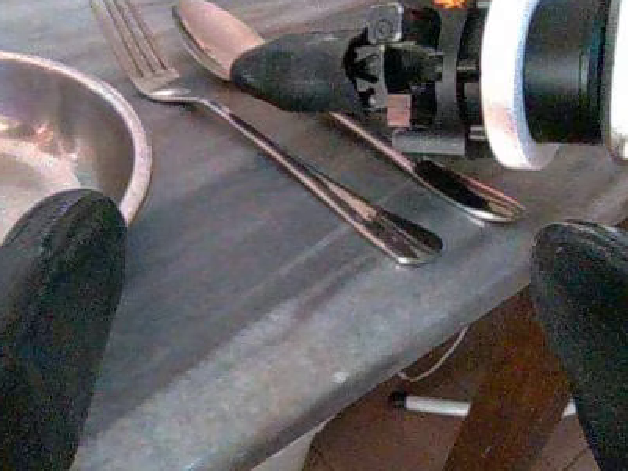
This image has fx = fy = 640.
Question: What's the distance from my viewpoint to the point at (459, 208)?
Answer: Somewhere near 22.6 centimeters.

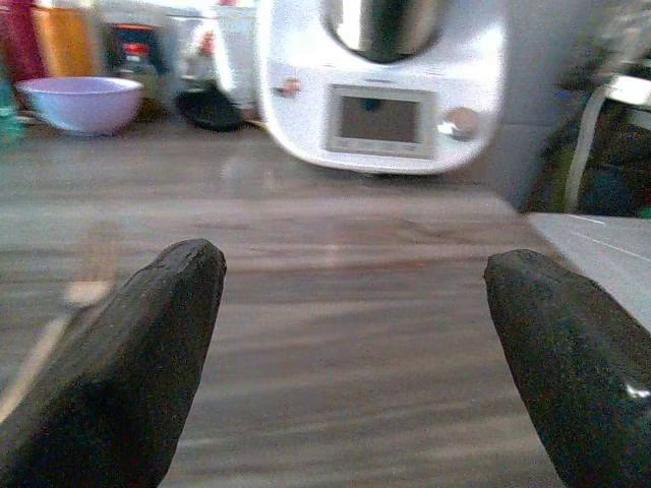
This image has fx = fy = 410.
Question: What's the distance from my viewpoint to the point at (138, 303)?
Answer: Somewhere near 6.9 centimeters.

